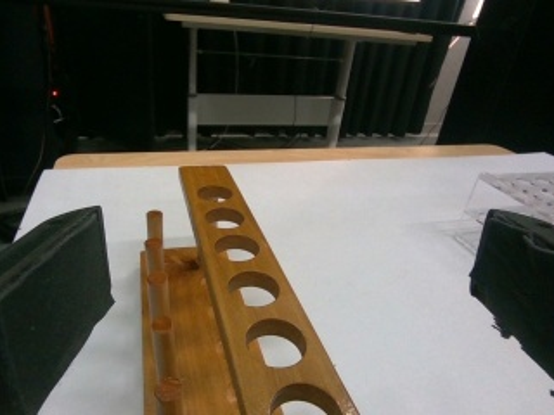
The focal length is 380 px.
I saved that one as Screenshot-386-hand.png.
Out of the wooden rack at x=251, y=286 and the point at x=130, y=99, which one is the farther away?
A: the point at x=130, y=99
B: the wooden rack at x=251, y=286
A
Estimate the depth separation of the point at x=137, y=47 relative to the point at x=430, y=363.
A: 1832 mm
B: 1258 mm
B
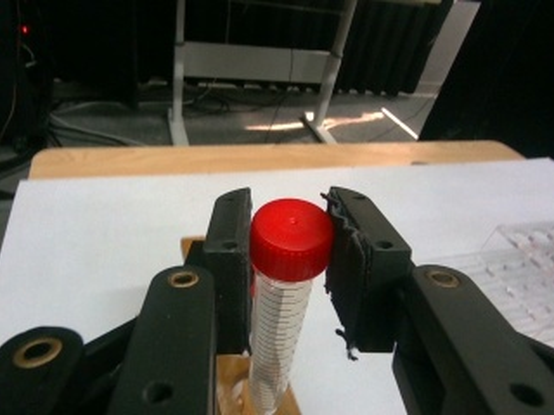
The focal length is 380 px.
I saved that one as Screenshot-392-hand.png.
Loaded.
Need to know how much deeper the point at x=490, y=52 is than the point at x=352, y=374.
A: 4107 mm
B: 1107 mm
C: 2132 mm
B
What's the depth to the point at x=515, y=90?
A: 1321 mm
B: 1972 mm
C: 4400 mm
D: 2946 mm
A
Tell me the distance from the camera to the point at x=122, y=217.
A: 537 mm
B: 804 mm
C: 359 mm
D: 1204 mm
C
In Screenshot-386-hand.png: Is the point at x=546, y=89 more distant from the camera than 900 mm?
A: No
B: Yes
B
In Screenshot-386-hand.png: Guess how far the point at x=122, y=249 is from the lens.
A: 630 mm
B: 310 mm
B
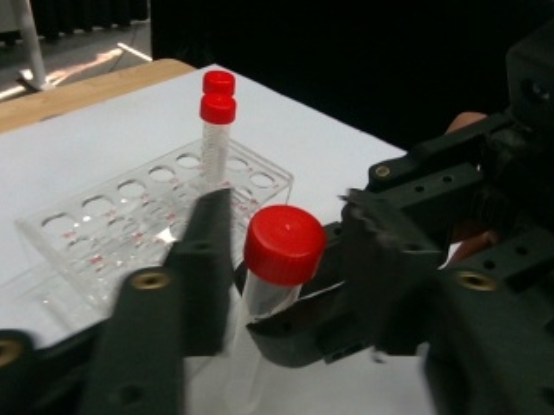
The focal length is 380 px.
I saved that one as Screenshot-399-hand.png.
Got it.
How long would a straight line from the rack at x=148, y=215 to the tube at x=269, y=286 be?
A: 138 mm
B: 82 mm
A
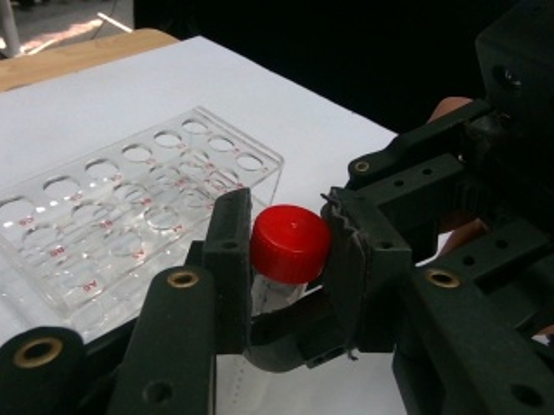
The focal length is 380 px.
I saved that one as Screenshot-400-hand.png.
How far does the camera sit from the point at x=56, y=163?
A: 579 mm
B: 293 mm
B
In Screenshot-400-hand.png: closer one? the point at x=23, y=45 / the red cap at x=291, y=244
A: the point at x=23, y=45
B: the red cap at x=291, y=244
B
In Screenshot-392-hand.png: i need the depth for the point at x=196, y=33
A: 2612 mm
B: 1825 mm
B
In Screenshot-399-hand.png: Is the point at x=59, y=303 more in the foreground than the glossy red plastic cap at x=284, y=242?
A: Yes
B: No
B
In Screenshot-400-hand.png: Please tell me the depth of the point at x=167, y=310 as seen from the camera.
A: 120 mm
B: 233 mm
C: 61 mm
C
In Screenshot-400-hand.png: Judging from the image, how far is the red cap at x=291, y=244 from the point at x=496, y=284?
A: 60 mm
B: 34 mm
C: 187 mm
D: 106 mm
A
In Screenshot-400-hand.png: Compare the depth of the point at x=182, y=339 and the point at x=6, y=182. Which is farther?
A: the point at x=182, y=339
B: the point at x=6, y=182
B
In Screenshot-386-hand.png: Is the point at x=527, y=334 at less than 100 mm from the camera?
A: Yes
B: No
A
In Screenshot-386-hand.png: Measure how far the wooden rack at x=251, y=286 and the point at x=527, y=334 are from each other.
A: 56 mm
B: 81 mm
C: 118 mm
C
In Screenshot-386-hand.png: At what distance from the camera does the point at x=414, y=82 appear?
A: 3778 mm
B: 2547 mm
B
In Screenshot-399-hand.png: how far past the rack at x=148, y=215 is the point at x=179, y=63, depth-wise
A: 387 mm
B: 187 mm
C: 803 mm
A
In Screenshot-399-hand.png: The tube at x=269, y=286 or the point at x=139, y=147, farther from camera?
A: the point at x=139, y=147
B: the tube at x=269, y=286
A
